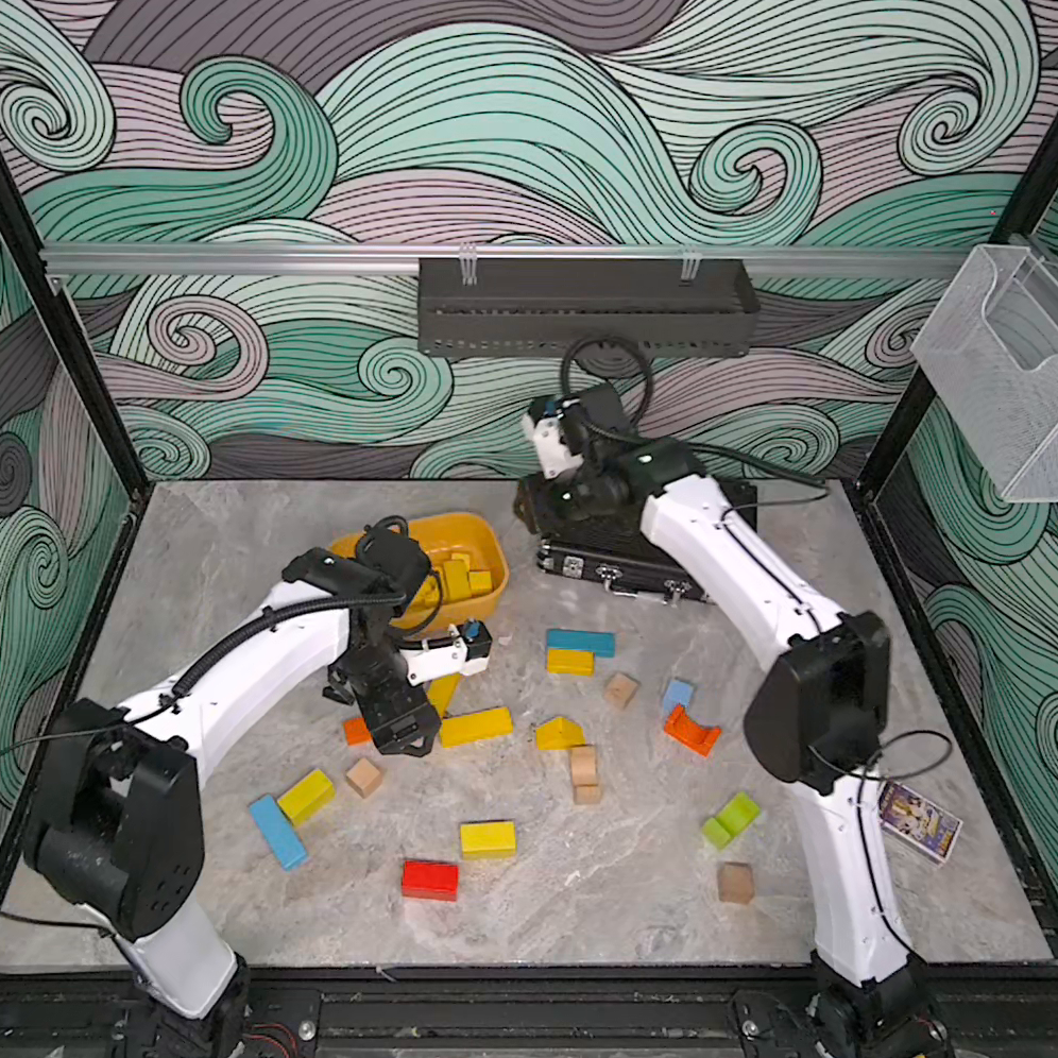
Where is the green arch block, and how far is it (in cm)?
(740, 812), 86.9 cm
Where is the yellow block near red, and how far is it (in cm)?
(483, 840), 85.5 cm
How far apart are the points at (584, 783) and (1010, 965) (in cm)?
47.2
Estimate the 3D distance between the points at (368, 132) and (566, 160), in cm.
22.9
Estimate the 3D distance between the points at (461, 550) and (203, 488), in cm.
44.1
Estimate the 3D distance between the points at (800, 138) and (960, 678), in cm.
73.5
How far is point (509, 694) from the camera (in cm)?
100.3
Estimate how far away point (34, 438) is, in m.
0.998
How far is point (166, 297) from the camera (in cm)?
103.0
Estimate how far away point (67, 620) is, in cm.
107.9
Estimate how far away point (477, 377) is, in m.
1.132
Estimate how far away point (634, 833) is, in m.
0.884
